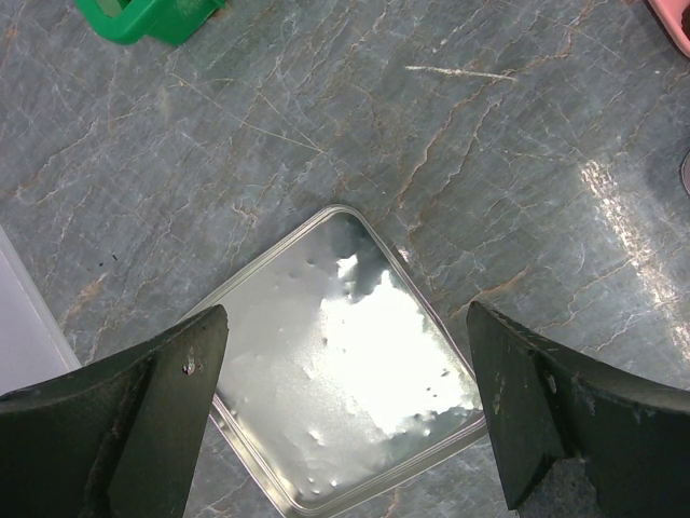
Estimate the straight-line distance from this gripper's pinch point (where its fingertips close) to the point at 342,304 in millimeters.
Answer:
147

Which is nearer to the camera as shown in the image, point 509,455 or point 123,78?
point 509,455

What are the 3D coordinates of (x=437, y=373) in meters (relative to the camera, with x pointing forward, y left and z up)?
(0.288, -0.059, -0.077)

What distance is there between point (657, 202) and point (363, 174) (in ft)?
0.581

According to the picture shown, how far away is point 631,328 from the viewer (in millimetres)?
259

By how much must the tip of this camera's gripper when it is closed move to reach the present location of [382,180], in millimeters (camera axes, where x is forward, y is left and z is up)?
(131, -22, 71)

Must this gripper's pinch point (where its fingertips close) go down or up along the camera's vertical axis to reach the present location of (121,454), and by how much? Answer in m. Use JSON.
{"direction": "down", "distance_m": 0.019}

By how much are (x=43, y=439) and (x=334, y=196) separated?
24.0cm

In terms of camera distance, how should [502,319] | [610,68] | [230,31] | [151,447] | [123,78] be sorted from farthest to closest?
1. [123,78]
2. [230,31]
3. [610,68]
4. [502,319]
5. [151,447]

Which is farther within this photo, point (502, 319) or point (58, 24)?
point (58, 24)

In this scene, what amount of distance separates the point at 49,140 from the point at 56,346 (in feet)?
0.568

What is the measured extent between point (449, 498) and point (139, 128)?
1.159 feet

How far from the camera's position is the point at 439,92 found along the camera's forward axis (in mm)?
265

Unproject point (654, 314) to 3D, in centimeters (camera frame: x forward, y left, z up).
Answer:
(25.5, -18.5, -3.3)

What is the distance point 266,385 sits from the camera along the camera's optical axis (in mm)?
318

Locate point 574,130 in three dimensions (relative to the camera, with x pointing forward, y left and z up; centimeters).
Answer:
(25.1, -13.3, 7.8)

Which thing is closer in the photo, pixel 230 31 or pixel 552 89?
pixel 552 89

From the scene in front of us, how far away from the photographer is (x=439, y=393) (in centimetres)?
29.0

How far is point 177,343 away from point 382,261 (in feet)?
0.629

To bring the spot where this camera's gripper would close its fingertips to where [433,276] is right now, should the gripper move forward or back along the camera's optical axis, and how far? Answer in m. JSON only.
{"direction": "forward", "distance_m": 0.132}

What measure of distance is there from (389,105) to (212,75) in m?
0.128

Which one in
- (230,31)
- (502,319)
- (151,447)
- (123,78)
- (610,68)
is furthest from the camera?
(123,78)

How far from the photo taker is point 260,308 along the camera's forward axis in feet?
1.020

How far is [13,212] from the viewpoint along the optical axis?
35.2 cm

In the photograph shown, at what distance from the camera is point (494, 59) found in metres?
0.255

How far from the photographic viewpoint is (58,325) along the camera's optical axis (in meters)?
0.358

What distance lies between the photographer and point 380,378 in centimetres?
29.8
